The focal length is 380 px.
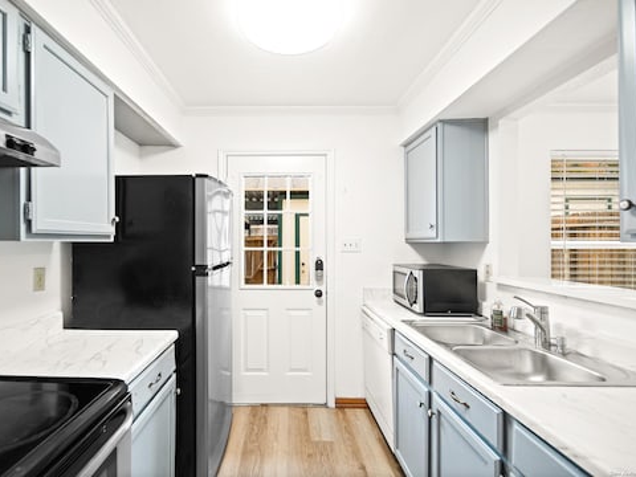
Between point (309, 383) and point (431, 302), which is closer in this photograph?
point (431, 302)

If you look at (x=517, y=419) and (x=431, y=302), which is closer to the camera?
(x=517, y=419)

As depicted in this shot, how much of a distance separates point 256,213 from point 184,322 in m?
1.36

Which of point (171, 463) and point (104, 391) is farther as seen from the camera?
point (171, 463)

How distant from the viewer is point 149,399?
56.7 inches

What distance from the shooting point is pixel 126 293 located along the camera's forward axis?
6.05 feet

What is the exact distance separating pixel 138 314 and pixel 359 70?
6.39 ft

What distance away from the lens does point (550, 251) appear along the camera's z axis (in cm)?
258

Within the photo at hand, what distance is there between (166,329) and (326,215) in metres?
1.61

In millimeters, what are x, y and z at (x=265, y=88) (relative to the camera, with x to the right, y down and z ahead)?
(-375, -1052, 2650)

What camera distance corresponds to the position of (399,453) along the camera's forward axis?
221 centimetres

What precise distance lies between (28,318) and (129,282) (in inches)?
17.5

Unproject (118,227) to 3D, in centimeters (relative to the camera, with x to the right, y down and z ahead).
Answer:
(-101, -6, 184)

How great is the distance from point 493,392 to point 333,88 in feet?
7.04

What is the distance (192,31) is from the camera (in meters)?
1.89

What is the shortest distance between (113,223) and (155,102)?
3.35 ft

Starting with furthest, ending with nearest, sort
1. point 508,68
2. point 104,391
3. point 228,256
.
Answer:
point 228,256 > point 508,68 > point 104,391

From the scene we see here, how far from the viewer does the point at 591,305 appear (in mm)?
1731

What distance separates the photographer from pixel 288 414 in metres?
2.91

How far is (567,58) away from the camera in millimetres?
1689

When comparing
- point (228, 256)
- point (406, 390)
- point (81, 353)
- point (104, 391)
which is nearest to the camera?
point (104, 391)

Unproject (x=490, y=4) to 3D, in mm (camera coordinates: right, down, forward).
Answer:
(736, -1008, 1731)

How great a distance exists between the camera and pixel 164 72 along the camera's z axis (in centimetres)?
233
